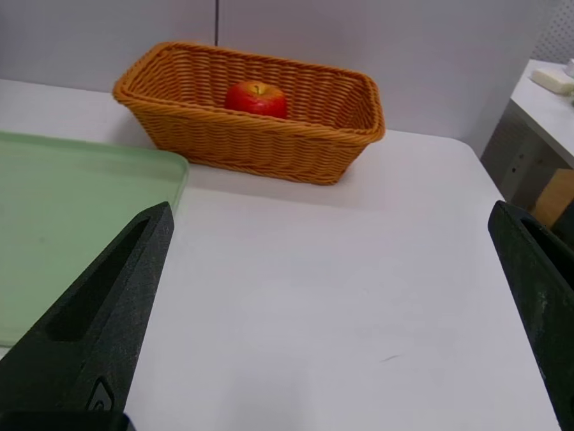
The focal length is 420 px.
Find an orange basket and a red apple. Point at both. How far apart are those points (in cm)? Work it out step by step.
Orange basket: pixel (303, 149), depth ≈ 44.8 cm
Red apple: pixel (255, 98), depth ≈ 47.4 cm
Offset in the image plane ≈ 8.4 cm
Depth offset = 47.4 - 44.8 = 2.6 cm
Distance = sqrt(offset in the image plane^2 + depth offset^2) = sqrt(8.4^2 + 2.6^2) = 8.8 cm
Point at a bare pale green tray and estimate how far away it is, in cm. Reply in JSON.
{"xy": [7, 205], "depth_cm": 39.4}
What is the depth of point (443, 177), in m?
0.552
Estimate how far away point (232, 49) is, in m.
0.566
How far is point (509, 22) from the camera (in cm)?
54.4
